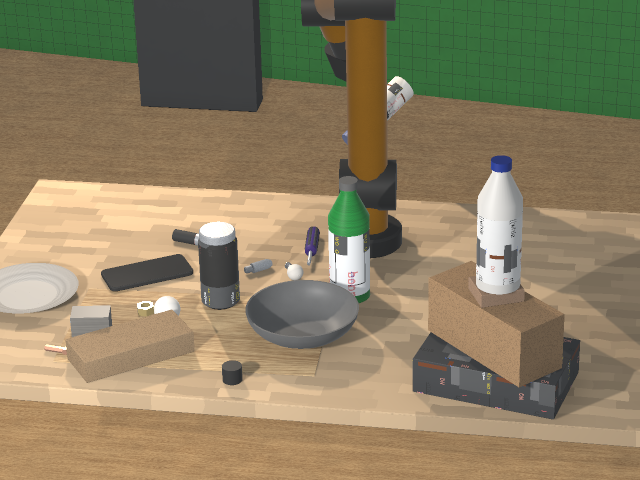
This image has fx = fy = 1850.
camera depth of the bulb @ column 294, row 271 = 3.08 m
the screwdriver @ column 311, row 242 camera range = 3.17 m
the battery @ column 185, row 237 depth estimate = 3.21 m
